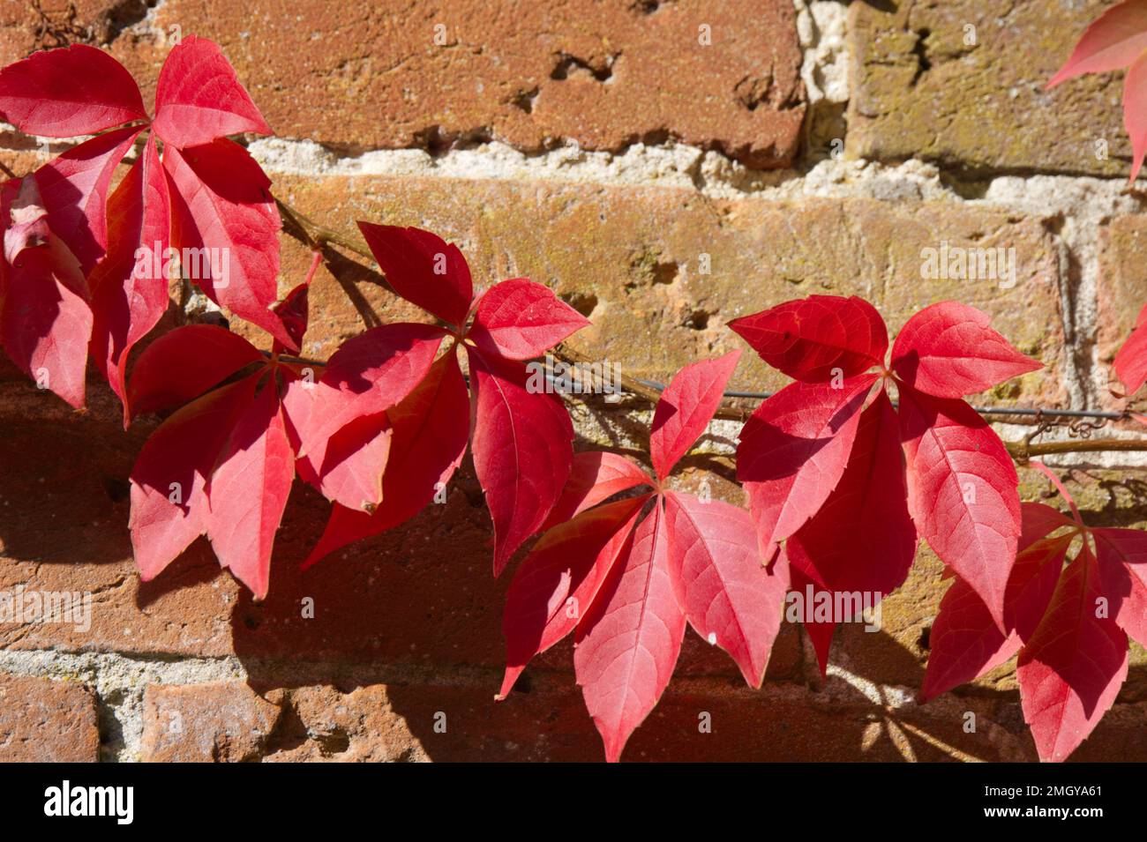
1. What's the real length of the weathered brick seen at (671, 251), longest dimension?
Somewhere around 23 centimetres.
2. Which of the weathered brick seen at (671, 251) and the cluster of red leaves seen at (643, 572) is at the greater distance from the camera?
The farther one is the weathered brick.
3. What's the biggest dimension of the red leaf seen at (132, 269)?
7 centimetres or so.
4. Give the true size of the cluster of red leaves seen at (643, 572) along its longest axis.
I'd say 11 centimetres.
